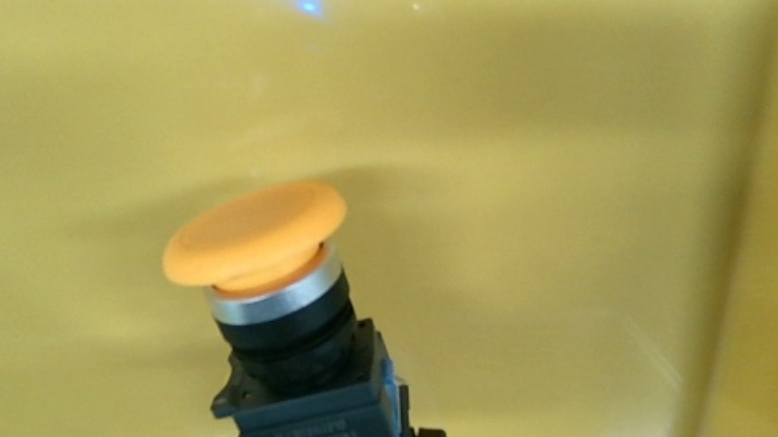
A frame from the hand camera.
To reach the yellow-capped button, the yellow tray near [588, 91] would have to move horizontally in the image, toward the left.
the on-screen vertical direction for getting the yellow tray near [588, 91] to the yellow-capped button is down
